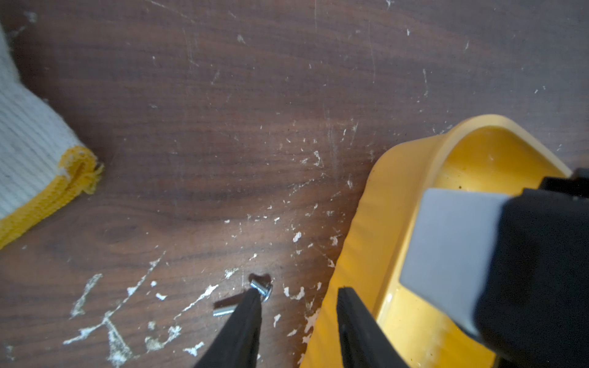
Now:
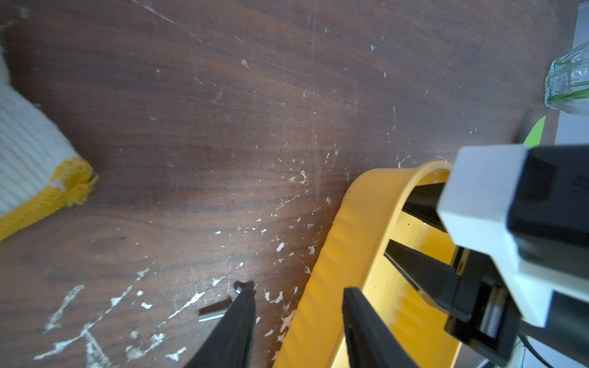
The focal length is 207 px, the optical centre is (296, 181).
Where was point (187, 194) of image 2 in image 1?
[192, 181]
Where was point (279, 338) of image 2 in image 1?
[304, 339]
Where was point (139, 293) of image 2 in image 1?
[153, 283]
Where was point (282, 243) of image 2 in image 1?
[299, 233]
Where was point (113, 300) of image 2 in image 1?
[129, 289]
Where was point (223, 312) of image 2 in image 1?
[234, 308]
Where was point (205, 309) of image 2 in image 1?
[220, 303]
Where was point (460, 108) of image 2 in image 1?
[517, 62]
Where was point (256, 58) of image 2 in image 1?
[253, 32]
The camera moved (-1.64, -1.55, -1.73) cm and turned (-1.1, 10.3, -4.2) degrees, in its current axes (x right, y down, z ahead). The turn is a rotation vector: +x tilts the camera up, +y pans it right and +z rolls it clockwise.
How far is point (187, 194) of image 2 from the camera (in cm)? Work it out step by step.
Same point in image 1: (192, 181)
Lens distortion: small
Without the rotation = (192, 181) rotated by (1.1, -10.3, 4.2) degrees = (141, 167)
Shift in x = 141 - 187 = -46 px
Pixels from centre = 141 - 296 = -155 px
Depth = (focal length * move right - pixels from centre * move ahead) / shift = (207 * (-1.64) - (-155) * (-1.73)) / (-46) = (-339.48 - 268.15) / (-46) = -607.63 / (-46) = 13.2 cm
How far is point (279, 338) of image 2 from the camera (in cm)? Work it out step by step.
Same point in image 1: (304, 339)
Lens distortion: small, but non-square pixels can throw off triangulation
Depth by eye ≈ 18.0 cm
